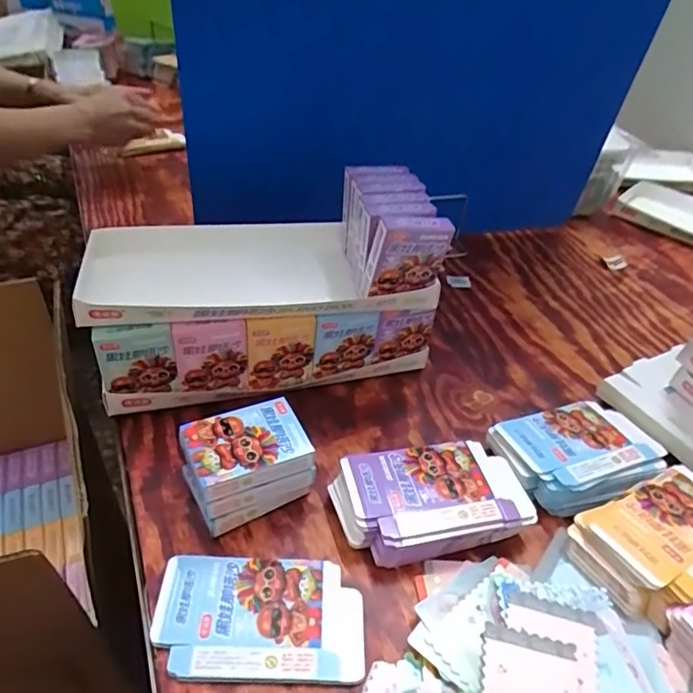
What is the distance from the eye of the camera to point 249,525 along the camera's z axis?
0.453 m

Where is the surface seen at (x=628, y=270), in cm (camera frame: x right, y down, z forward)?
(42.8, -11.6, 81.9)

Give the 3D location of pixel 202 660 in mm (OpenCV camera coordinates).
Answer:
(-98, 213, 366)

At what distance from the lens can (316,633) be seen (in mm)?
385

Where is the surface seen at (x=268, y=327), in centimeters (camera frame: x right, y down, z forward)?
(-7.3, -1.8, 50.2)

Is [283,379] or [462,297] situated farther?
[462,297]

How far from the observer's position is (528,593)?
0.406 metres

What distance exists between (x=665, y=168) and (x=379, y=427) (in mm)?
947

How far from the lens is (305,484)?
17.81 inches

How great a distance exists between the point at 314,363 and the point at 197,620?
256mm

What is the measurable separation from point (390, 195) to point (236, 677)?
414 mm

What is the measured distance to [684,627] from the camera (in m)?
0.380

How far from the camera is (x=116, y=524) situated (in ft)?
2.593

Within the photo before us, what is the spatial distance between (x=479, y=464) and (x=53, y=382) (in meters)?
0.558

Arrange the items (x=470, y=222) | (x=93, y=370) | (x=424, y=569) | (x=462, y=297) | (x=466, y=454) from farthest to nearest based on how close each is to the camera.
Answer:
(x=93, y=370), (x=470, y=222), (x=462, y=297), (x=466, y=454), (x=424, y=569)

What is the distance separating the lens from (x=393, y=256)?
1.579 ft

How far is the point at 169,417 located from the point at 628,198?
916 mm

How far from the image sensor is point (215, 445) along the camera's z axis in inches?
16.68

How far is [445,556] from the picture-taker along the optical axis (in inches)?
17.43

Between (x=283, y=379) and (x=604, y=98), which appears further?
(x=604, y=98)

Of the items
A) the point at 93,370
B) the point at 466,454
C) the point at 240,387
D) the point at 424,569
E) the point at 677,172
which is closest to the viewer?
the point at 424,569

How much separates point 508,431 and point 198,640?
1.030 feet

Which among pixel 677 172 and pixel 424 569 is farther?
pixel 677 172
